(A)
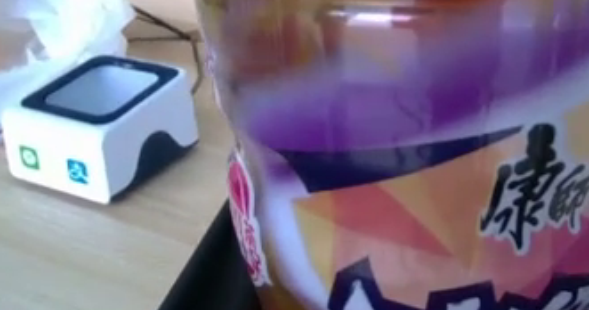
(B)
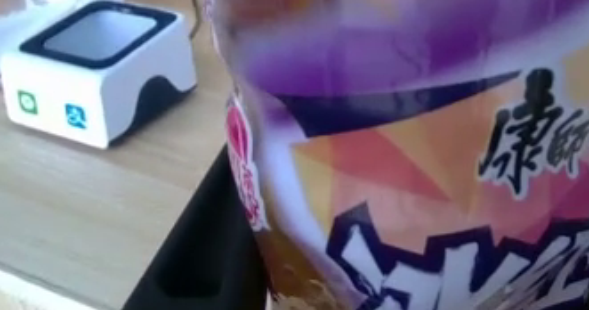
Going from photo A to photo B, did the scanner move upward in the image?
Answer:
Yes.
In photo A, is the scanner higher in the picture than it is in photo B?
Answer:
No.
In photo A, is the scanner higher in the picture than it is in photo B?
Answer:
No.
